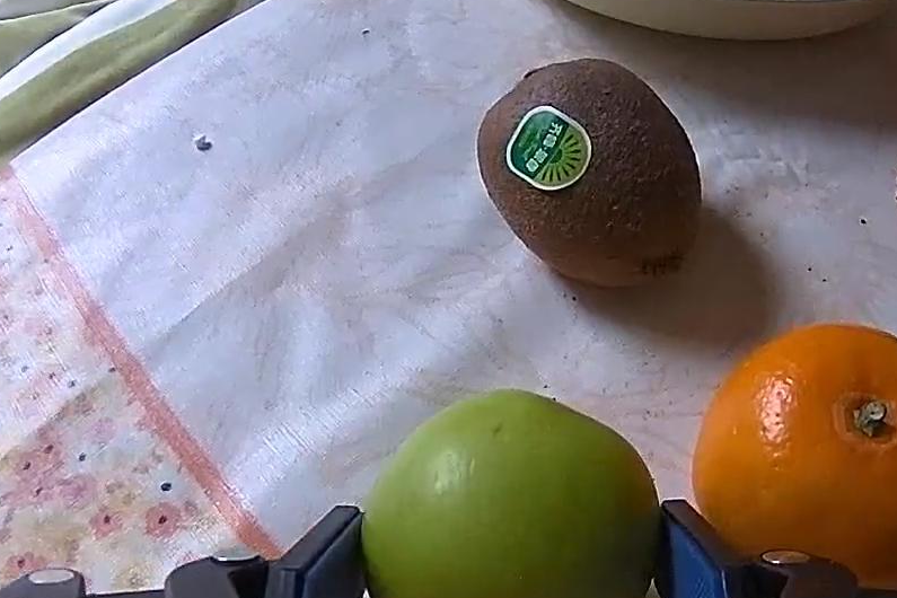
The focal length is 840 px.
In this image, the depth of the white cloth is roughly 22.6 cm.
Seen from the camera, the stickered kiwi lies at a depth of 18.7 cm.
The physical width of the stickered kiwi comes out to 5.9 cm.
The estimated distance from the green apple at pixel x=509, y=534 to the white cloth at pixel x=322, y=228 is 12.9 cm.
